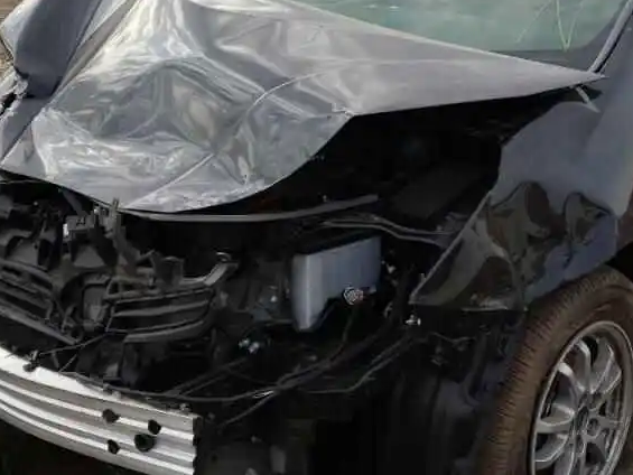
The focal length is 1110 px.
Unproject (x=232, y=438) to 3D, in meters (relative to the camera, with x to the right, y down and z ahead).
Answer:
(-0.18, 0.43, 2.41)

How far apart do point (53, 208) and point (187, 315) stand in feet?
1.91

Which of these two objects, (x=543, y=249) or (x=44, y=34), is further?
(x=44, y=34)

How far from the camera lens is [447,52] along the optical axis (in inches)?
105

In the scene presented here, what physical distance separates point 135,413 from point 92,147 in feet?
2.40

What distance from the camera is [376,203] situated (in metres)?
2.50

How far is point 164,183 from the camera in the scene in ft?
8.28

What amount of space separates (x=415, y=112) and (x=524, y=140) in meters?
0.26

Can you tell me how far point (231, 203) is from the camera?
240 centimetres

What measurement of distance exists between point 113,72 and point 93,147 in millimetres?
319

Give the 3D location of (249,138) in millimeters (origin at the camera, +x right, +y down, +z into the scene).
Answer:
(-147, -221, 2511)

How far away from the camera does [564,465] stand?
9.01 ft

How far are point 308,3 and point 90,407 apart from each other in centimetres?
152

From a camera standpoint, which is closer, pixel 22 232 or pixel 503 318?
pixel 503 318

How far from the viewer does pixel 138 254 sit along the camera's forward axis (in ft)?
8.28

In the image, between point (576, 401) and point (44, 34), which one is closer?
point (576, 401)

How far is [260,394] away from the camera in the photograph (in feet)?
7.71

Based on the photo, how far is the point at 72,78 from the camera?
3.06m

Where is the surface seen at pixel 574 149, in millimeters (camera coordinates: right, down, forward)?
(596, -204, 2530)

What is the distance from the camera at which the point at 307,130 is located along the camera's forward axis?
2.42 m

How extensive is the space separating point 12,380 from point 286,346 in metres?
0.60
